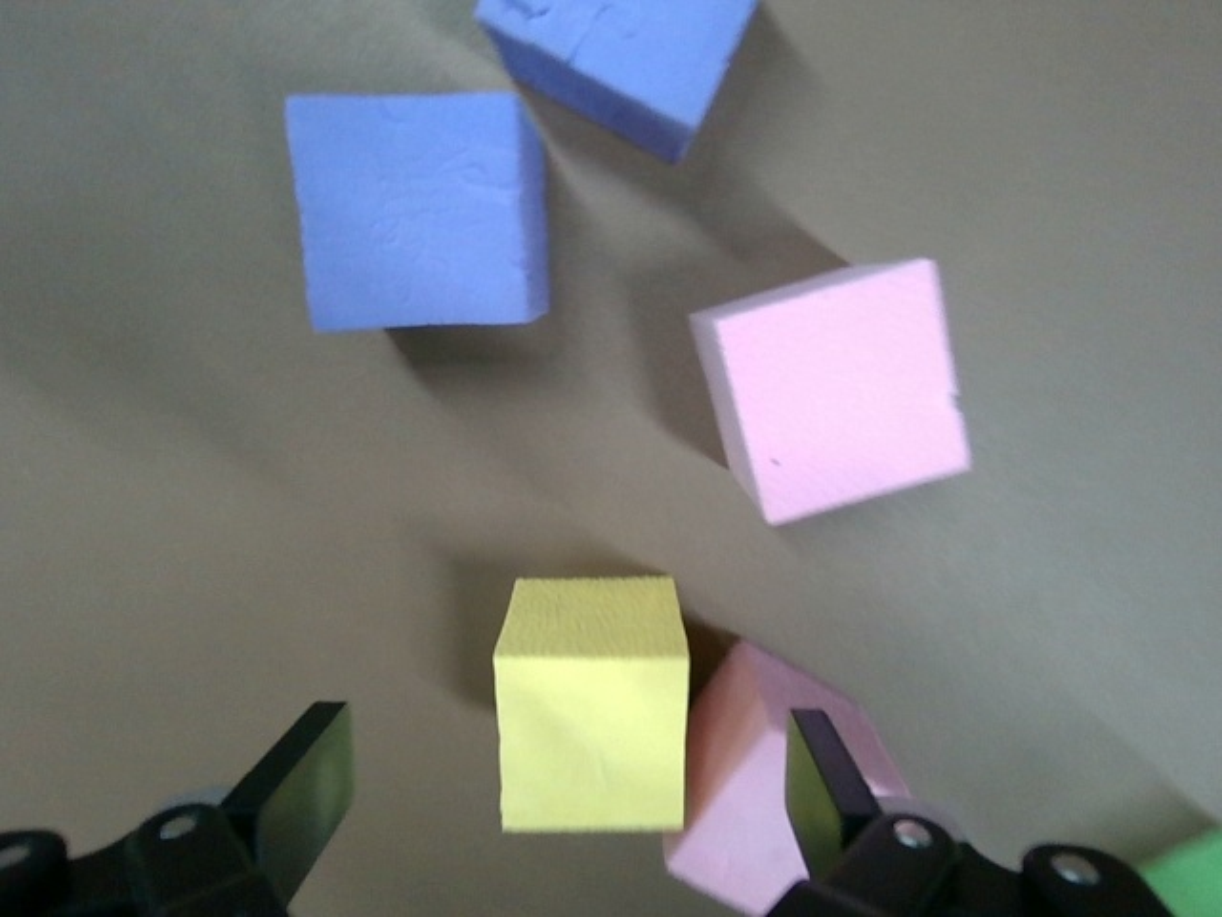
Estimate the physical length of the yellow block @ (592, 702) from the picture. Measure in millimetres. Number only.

85

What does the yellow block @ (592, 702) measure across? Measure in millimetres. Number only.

59

